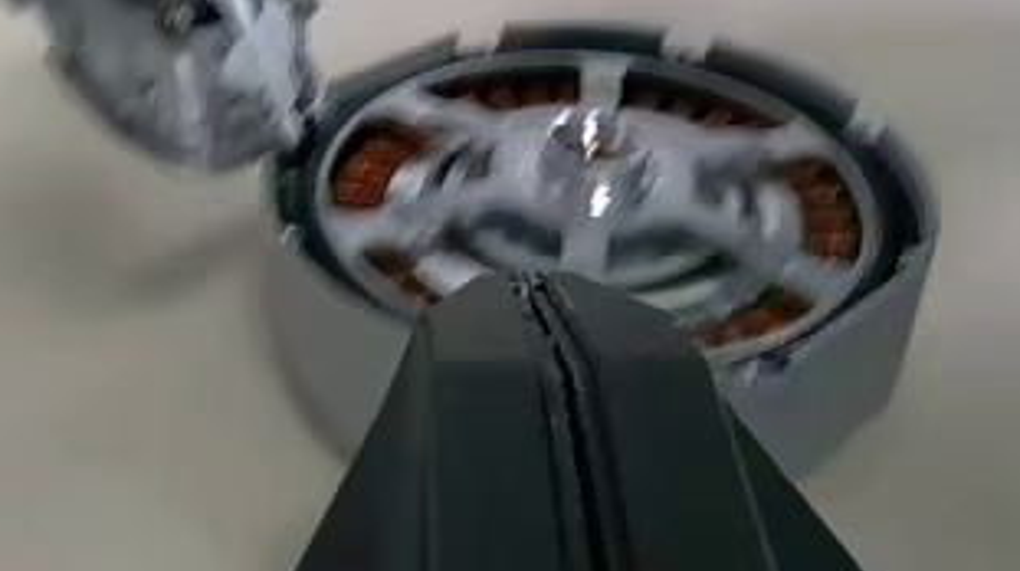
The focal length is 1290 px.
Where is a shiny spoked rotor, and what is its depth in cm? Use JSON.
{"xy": [660, 178], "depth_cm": 19.3}
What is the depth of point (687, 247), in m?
0.178
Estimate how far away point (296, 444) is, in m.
0.182
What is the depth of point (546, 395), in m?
0.074
